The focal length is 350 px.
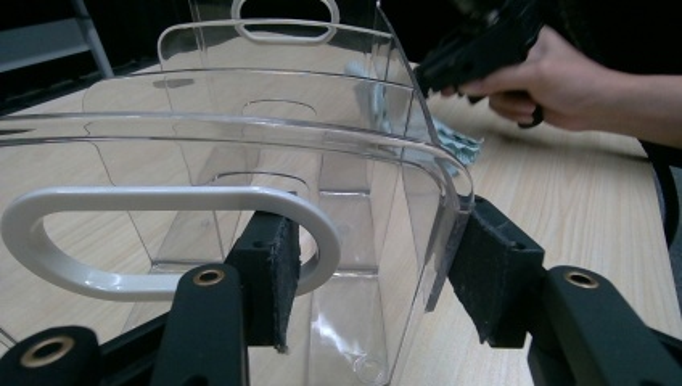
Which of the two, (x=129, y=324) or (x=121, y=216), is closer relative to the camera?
(x=129, y=324)

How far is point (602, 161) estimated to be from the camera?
0.328 metres

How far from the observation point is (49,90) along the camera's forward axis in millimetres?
1862

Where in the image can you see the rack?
(266, 151)

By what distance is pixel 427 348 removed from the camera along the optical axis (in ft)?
0.617

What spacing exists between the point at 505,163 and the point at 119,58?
2.515m

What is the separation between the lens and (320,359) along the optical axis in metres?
0.181

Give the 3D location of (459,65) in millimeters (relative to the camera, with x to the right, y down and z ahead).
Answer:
(94, -102, 277)

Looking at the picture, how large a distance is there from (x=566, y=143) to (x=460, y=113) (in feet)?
0.364

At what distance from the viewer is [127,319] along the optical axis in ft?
0.651

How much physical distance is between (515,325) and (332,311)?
141 millimetres

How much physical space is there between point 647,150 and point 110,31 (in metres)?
2.562

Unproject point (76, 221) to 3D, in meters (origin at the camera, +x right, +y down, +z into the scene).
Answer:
(-0.196, 0.021, 0.256)

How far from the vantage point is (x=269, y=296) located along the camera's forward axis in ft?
0.233

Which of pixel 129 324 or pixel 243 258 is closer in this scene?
pixel 243 258

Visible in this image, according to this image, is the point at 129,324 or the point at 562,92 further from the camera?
the point at 562,92

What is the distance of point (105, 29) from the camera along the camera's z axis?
2028 millimetres

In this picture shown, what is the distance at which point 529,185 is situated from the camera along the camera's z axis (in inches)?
11.75
